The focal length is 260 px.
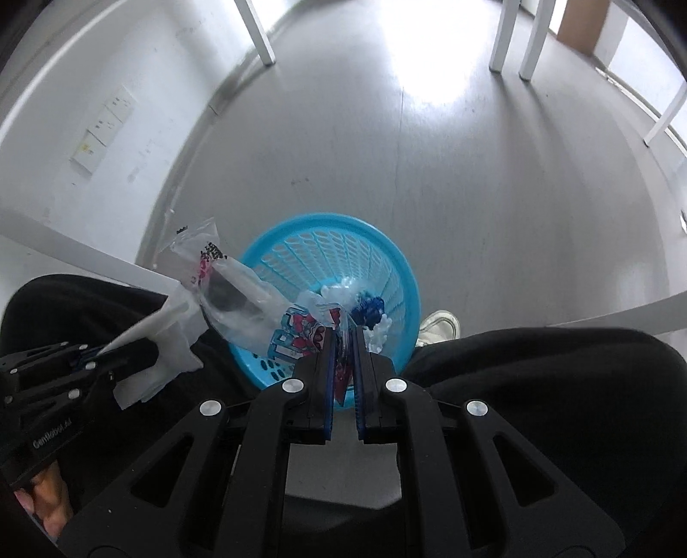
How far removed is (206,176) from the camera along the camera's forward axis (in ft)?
2.404

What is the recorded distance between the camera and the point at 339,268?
0.510 m

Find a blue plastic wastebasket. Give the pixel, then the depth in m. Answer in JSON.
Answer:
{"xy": [329, 258], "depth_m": 0.466}

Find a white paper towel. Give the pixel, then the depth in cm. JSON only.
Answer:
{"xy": [165, 344], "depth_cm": 12.8}

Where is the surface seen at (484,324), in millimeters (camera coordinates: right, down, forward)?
(317, 113, 511)

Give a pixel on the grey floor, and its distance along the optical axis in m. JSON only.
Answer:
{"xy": [408, 150], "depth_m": 0.651}

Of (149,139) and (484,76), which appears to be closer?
(149,139)

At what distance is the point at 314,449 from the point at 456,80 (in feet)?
4.041

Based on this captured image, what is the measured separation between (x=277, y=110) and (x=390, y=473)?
1.105 m

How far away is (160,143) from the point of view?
61.0 cm

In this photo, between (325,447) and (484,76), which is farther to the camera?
(484,76)

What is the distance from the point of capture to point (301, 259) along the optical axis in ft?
1.479

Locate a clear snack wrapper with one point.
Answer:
(240, 296)

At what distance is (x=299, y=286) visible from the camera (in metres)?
0.520

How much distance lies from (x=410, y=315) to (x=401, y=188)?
411 millimetres

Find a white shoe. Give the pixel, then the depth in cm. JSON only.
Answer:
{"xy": [438, 326], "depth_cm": 51.8}

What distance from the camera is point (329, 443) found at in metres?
0.491

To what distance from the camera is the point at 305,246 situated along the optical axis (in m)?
0.415

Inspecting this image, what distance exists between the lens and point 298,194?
2.162ft

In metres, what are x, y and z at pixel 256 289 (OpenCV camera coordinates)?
(-0.049, 0.009, 0.148)

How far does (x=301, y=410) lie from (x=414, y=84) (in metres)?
0.996

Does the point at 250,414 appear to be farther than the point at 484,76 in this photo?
No
